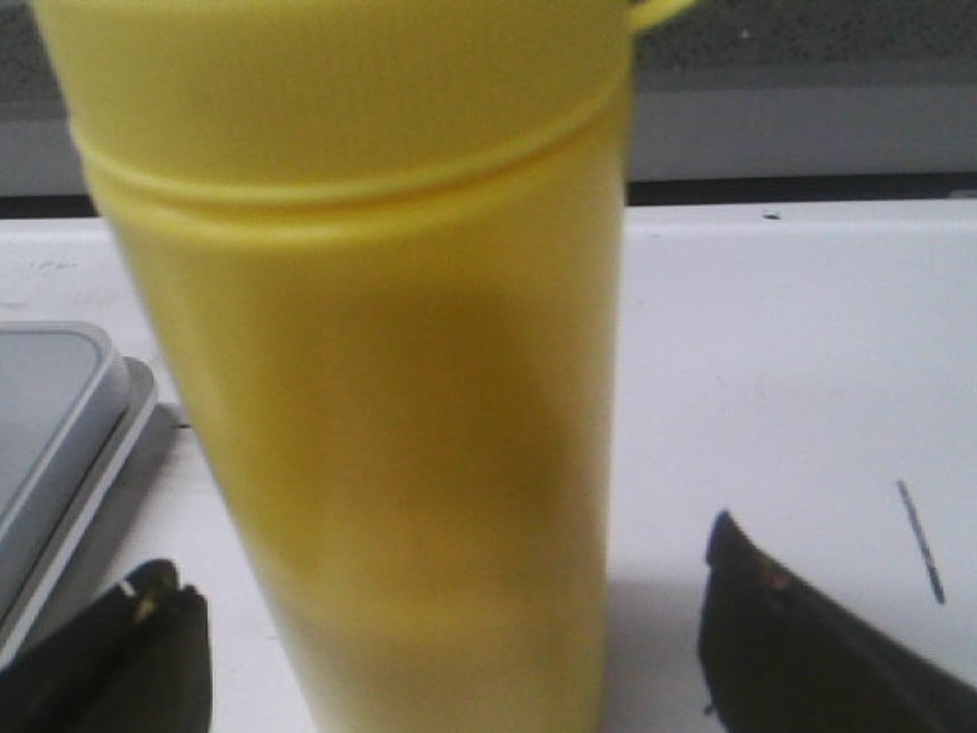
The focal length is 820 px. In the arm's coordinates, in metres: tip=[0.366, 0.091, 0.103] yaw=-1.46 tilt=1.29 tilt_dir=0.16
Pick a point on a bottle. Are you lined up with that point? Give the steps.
Bottle: pixel (405, 424)
Spot straight below the gripper: (448, 612)
Offset right in the image ~ 0.002 m
Offset up in the image ~ 0.000 m
Image right, in the arm's axes = (cos(yaw), sin(yaw)) = (cos(-1.46), sin(-1.46)) = (0.111, -0.994)
Image up, in the arm's axes = (-sin(yaw), cos(yaw)) = (0.994, 0.111)
Move = offset right * image right + offset up * image up = 0.002 * (0.111, -0.994) + 0.000 * (0.994, 0.111) = (0.000, -0.002) m
New position = tip + move = (0.366, 0.091) + (0.000, -0.002) = (0.366, 0.089) m
Distance to move = sqrt(0.000**2 + (-0.002)**2) = 0.002 m
Lined up (within 0.02 m)? 0.002 < 0.02, so yes
